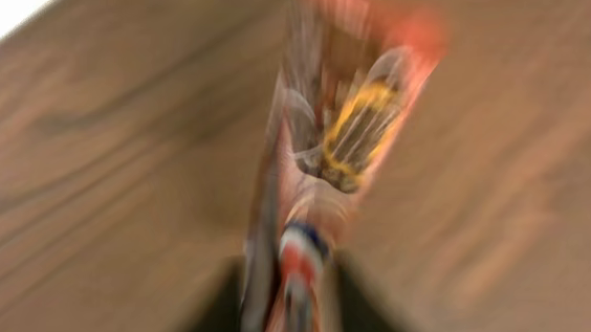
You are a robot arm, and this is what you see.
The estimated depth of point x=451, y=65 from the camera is 25.4 cm.
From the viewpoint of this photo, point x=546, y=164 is 24.7 cm away.
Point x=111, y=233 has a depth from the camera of 21.5 cm.
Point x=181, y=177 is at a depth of 22.4 cm.
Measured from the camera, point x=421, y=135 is 24.3 cm away.
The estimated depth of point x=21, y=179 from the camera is 21.5 cm.
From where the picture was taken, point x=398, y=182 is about 23.6 cm away.
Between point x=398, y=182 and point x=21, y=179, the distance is 25.3 cm.
